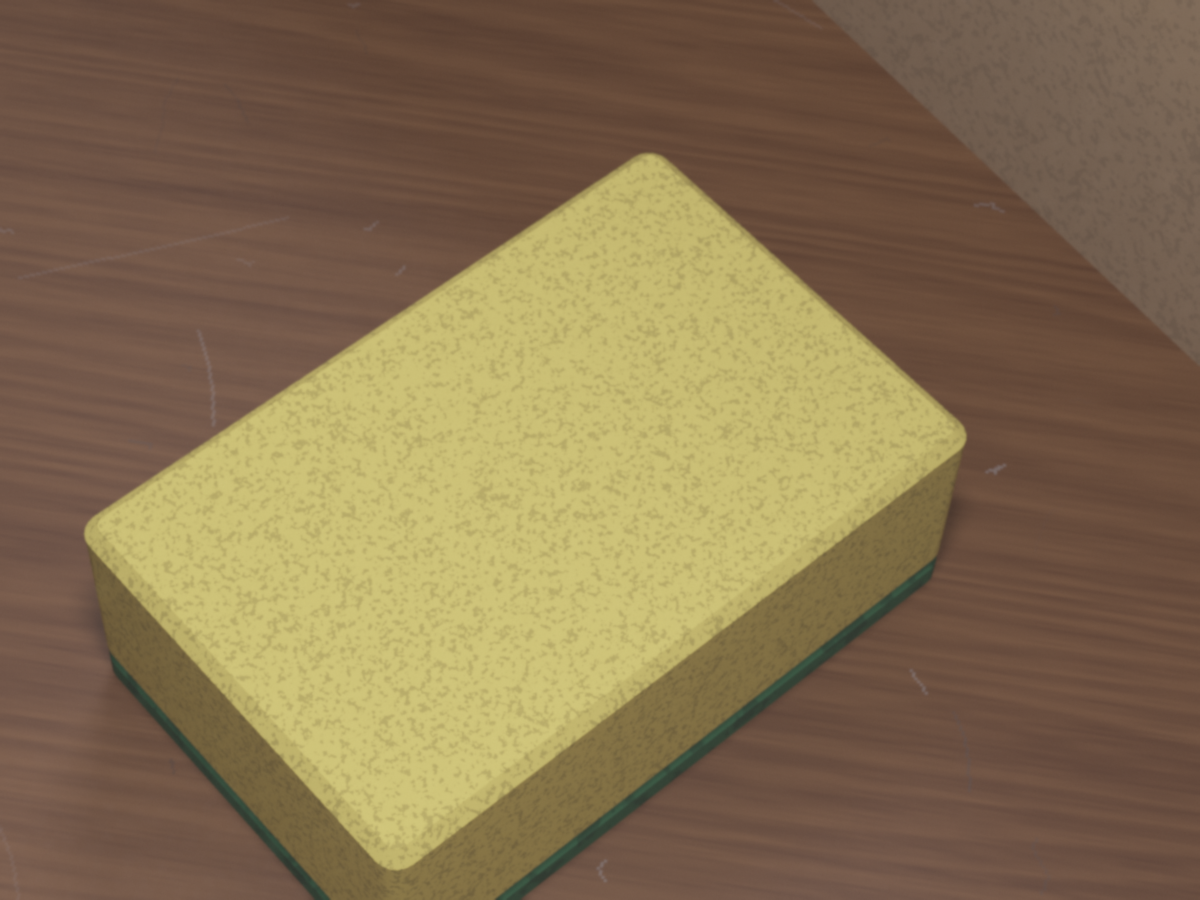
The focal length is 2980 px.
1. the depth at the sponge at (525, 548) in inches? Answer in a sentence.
I'd say 16.4 in.
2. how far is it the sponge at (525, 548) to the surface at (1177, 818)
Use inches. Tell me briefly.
Best guess: 4.2 in.
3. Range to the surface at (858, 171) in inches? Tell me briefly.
20.0 in.
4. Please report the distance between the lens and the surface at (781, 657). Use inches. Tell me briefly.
About 17.2 in.
